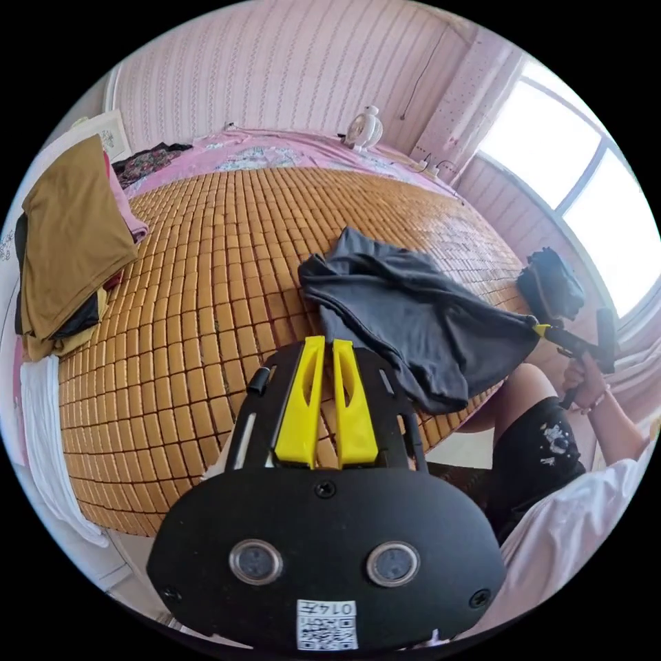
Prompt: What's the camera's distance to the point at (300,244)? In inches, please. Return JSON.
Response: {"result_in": 12.7}

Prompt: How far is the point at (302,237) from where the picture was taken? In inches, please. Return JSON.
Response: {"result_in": 13.1}

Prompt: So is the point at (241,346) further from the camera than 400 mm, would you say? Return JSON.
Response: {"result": false}

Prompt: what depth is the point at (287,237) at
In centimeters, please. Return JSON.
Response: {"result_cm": 32.4}

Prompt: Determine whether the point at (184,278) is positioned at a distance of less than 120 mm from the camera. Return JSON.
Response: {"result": false}

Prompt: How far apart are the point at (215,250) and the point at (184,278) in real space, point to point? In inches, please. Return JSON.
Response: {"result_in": 2.8}

